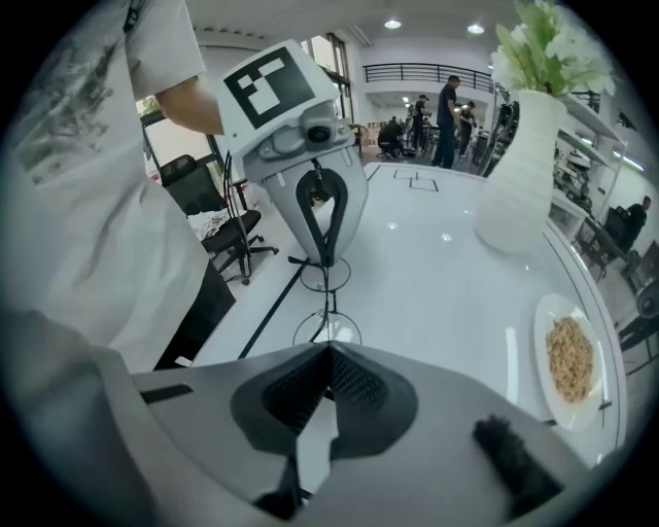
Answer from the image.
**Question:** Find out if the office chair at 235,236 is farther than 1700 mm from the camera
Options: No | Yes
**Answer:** No

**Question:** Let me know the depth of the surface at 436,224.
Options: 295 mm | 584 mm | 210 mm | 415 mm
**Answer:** 210 mm

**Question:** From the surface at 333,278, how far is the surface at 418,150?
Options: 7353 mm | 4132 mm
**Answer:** 4132 mm

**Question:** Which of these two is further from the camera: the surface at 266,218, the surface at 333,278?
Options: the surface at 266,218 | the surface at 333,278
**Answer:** the surface at 266,218

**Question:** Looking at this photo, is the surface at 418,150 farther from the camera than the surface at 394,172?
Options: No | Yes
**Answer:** Yes

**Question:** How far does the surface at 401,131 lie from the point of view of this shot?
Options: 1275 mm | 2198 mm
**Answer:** 2198 mm

